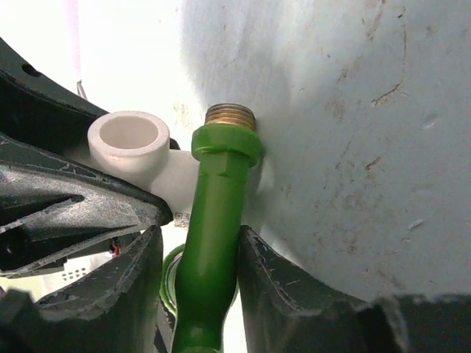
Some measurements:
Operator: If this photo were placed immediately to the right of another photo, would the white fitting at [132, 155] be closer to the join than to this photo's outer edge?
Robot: Yes
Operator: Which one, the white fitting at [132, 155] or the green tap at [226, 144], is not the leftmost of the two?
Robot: The green tap
